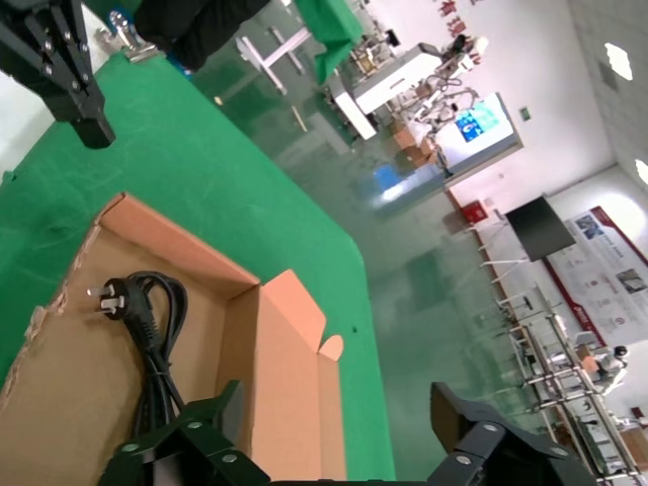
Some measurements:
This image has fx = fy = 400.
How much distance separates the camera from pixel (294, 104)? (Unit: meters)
3.68
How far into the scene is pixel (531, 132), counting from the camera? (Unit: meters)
6.14
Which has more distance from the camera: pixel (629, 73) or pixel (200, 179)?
pixel (629, 73)
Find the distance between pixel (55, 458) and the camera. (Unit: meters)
0.27
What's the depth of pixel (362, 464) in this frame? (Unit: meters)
0.53
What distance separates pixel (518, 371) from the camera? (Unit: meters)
4.99
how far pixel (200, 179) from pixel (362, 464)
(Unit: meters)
0.45
